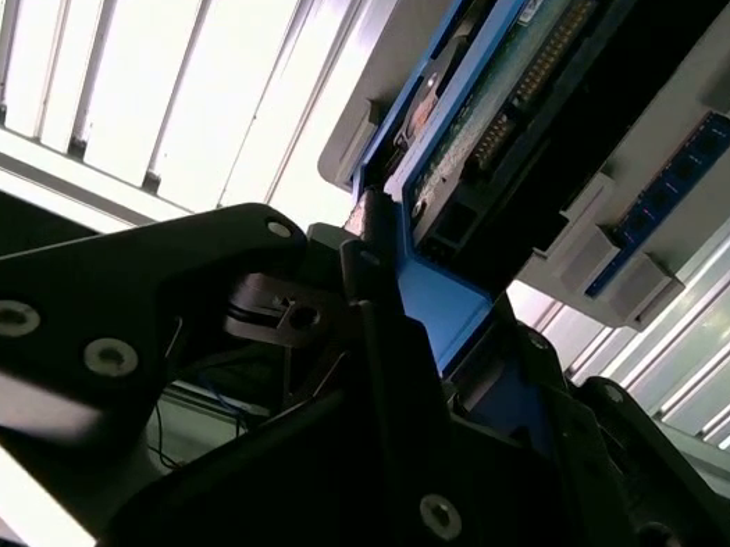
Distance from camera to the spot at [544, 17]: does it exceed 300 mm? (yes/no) no
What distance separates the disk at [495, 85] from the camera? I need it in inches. 4.9 in
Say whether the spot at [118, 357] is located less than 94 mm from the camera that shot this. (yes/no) yes
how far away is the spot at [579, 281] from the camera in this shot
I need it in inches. 11.4 in
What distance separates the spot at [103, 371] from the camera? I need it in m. 0.067 m
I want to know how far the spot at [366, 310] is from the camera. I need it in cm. 9.3 cm
